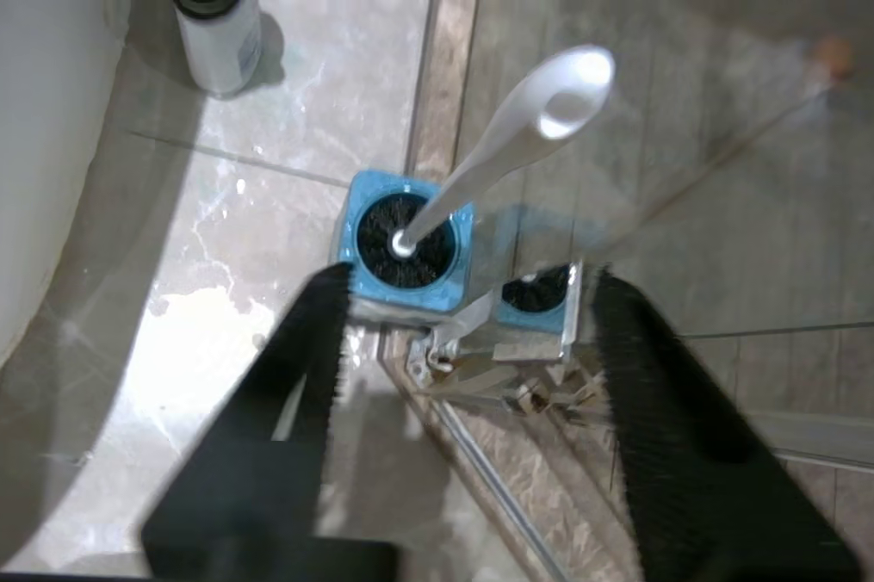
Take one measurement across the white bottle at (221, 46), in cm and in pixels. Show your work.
Actual size ≈ 7.3 cm
Endpoints: (185, 48), (260, 45)
Size in the image = √((260 − 185)² + (48 − 45)²) = 75 px
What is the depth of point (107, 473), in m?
0.512
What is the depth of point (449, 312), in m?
0.438
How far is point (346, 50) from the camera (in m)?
0.622
